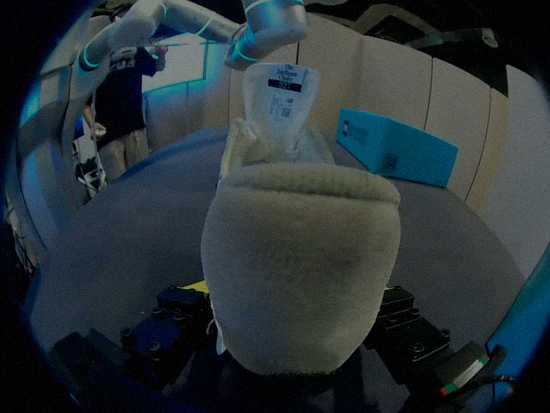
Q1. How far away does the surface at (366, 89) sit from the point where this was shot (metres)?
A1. Around 1.425 m.

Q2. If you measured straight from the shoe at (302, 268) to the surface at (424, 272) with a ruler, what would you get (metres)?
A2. The distance is about 0.193 m.

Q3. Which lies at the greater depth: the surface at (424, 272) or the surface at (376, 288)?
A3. Farther: the surface at (424, 272)

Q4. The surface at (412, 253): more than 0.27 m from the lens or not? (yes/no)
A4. no

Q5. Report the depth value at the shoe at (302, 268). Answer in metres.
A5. Estimated at 0.053 m.

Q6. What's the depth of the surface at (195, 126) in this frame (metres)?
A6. It's roughly 1.673 m from the lens.

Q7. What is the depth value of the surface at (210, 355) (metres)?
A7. The depth is 0.087 m.

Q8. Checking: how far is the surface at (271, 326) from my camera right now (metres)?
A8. 0.054 m or so.

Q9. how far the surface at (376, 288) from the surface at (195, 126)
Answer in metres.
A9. Somewhere around 2.164 m.

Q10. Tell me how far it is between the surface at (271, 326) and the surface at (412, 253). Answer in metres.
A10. Estimated: 0.208 m.

